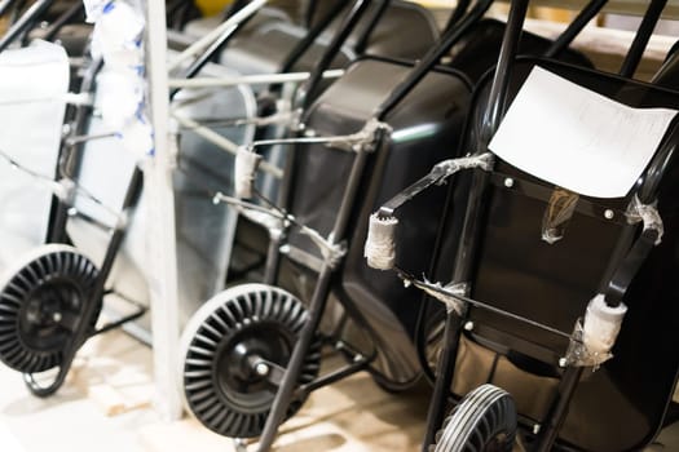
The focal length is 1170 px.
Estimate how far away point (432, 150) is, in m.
2.589
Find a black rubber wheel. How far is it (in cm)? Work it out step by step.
Location: (236, 353)
Endpoints: (208, 428), (273, 287)
Span in pixels = √((273 − 208)² + (428 − 287)²) = 155 px
Real span ≈ 36.0 cm
Depth = focal length × real span ÷ span in pixels = 1170 × 36.0 ÷ 155 = 271.7 cm
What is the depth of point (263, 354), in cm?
275.9
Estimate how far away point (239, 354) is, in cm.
272.8
